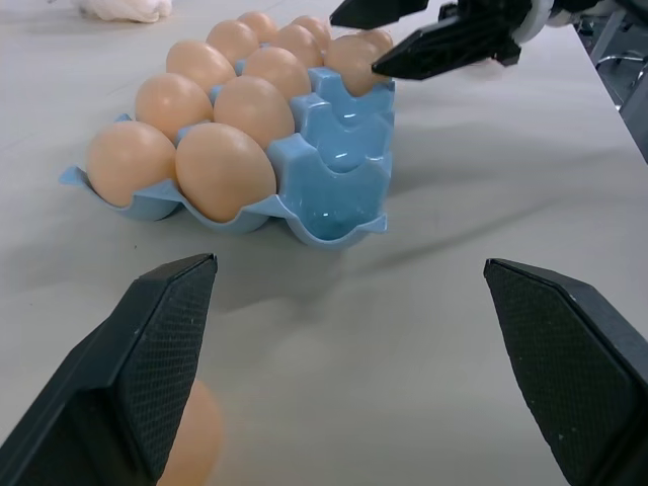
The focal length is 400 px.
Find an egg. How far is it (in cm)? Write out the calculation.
Location: (224, 169)
Opposite edges: (195, 127), (244, 206)
Apparent size = √((244 - 195)² + (206 - 127)²) = 93 px
Actual size ≈ 4.1 cm
Depth = focal length · actual size / apparent size = 400 · 4.1 / 93 = 17.6 cm
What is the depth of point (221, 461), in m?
0.12
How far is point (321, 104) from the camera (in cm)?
21.3
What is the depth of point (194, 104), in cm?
20.0
